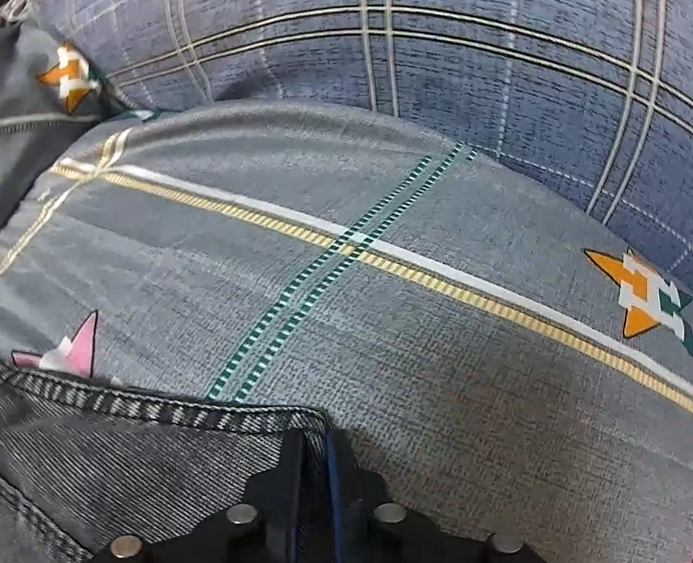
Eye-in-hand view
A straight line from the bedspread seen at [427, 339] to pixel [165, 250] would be 13.8 centimeters long.
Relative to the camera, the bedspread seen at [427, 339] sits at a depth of 15.2 centimeters.
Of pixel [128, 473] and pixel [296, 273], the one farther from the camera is pixel [296, 273].
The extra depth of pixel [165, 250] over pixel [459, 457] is 6.0 centimeters.
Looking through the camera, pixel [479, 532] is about 10.6 centimeters away.
